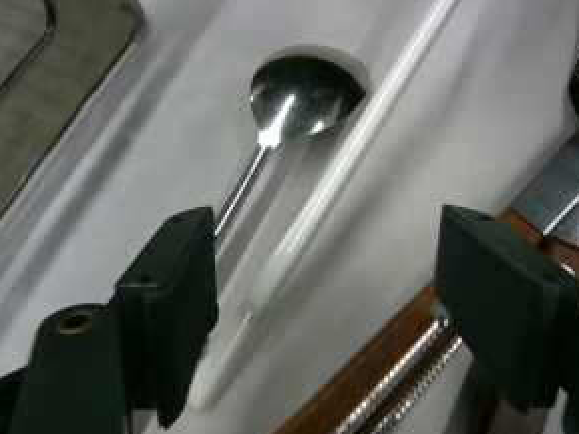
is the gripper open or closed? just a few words it's open
Let me know the depth of the white straw at pixel (340,167). 145 mm
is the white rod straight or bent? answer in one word straight
Depth-wise, how much farther is point (206,35) than the spoon at pixel (304,93)? 25 mm
How far do you reckon point (419,171) is from the spoon at pixel (304,93)? 46 mm
Work out how far point (312,143) is from the camera's viewpoint. 148 mm
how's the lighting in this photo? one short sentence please it's fairly dim, with some bright reflections on the shiny surfaces.
